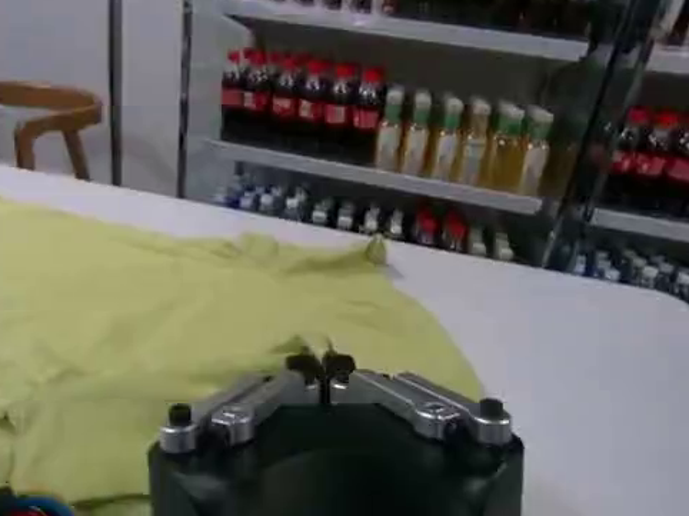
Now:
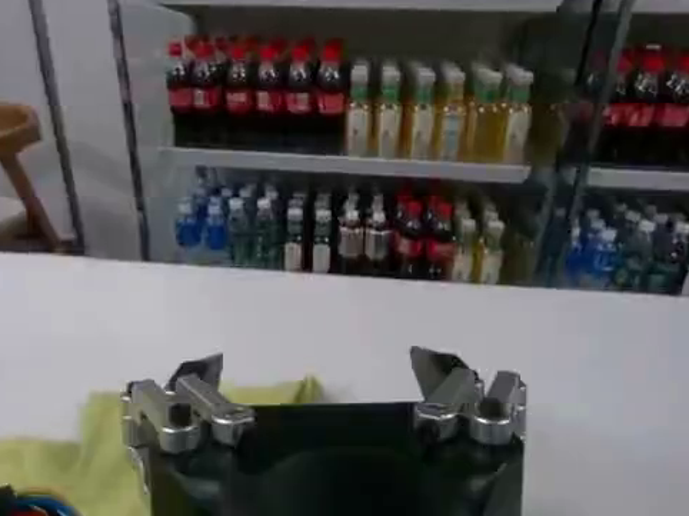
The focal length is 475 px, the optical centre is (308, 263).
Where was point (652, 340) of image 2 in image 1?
[593, 310]
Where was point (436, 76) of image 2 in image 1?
[464, 106]
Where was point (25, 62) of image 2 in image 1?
[97, 54]
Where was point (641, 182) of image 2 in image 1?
[645, 227]
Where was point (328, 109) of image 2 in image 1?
[362, 124]
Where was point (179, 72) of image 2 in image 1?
[234, 75]
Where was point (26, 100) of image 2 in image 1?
[92, 88]
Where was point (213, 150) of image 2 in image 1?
[254, 148]
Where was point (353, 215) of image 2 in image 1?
[373, 224]
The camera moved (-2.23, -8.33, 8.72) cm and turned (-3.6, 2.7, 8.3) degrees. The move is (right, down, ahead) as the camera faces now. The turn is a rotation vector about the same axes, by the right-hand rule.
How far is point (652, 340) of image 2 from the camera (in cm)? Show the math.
In image 1: (593, 310)
Lens distortion: small
With the camera's turn undone = (593, 310) rotated by (3.6, -2.7, -8.3) degrees = (565, 240)
Parallax in y = 240 - 340 = -100 px
Pixels from centre = 240 - 263 = -23 px
Depth = (focal length * move down - pixels from centre * move ahead) / parallax = (475 * (-8.33) - (-23) * 8.72) / (-100) = (-3956.75 - (-200.56)) / (-100) = -3756.19 / (-100) = 37.6 cm
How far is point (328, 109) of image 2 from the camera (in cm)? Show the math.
In image 1: (362, 124)
Lens distortion: small
With the camera's turn undone = (362, 124) rotated by (3.6, -2.7, -8.3) degrees = (317, 87)
Parallax in y = 87 - 109 = -22 px
Pixels from centre = 87 - 263 = -176 px
Depth = (focal length * move down - pixels from centre * move ahead) / parallax = (475 * (-8.33) - (-176) * 8.72) / (-22) = (-3956.75 - (-1534.72)) / (-22) = -2422.03 / (-22) = 110.1 cm
